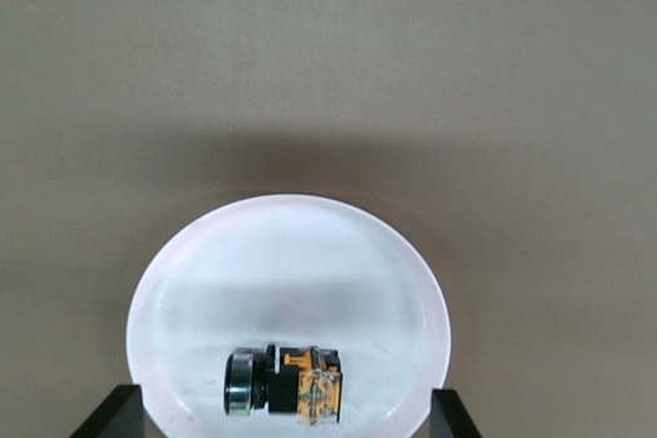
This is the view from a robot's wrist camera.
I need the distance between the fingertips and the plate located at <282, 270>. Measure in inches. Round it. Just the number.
5

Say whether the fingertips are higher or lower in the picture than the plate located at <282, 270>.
lower

